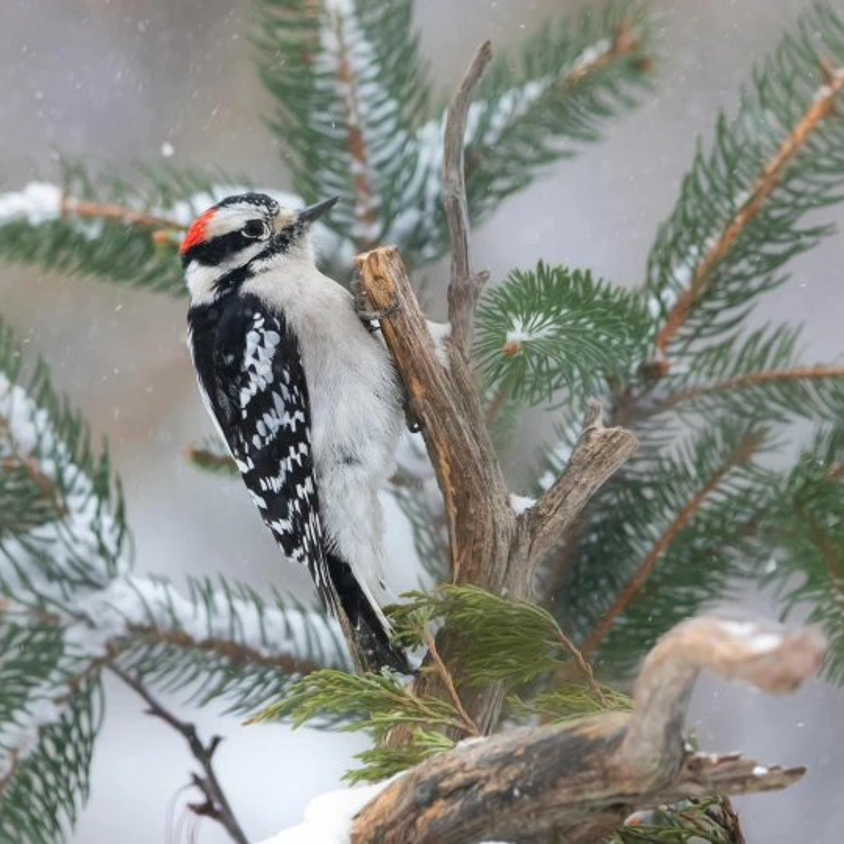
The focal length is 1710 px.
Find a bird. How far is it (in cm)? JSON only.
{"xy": [297, 404], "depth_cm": 58.2}
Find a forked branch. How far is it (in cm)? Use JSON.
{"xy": [469, 436], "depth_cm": 47.0}
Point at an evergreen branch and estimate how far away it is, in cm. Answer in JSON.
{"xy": [110, 224], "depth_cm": 52.0}
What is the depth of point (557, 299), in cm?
46.8
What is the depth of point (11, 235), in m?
0.518
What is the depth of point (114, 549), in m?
0.511
